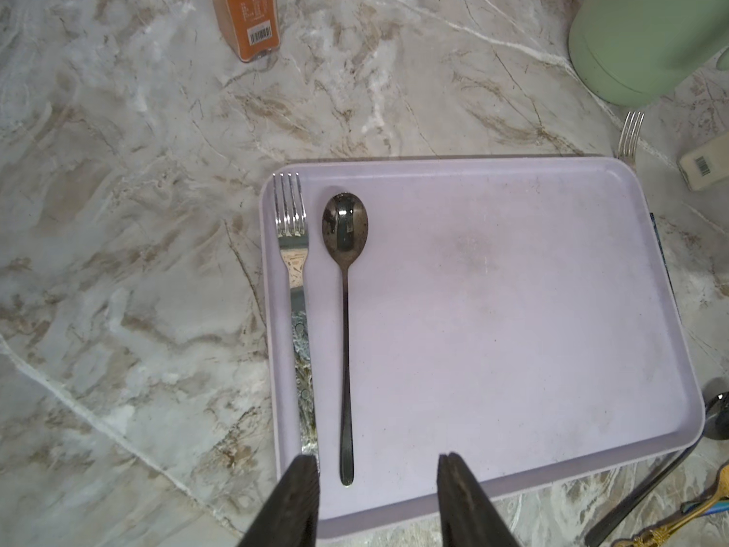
If you stretched a string from point 107,19 straight to point 476,138, how long would it be? Measure in cm. Return JSON.
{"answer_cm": 33.7}
From this vantage point, how far off is point 275,197? Measure in cm. Return JSON.
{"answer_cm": 26.9}
In the actual world, point 275,197 is how far from point 98,172? Measure in cm. Return JSON.
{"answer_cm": 13.2}
What's the depth to point 476,138? Measure in cm. Return JSON.
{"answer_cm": 31.9}
What's the length of the vector from point 95,81 to point 114,306? Measure in cm. Return JSON.
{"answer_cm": 17.5}
What's the camera's distance to point 95,81? Measure in cm. Return JSON.
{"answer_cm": 27.8}
